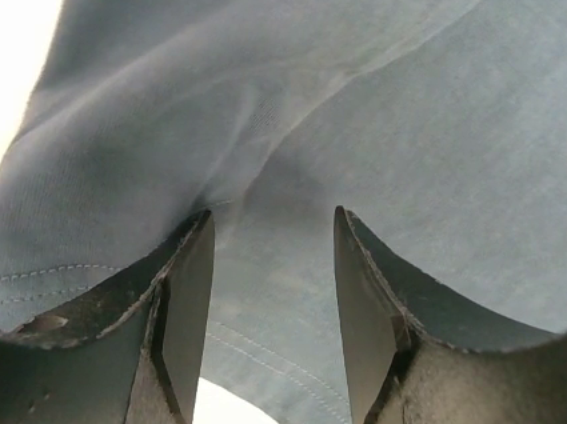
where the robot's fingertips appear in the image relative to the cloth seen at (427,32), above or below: below
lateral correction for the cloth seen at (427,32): right
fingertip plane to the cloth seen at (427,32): 1.2 inches
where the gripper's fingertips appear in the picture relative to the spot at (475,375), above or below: above
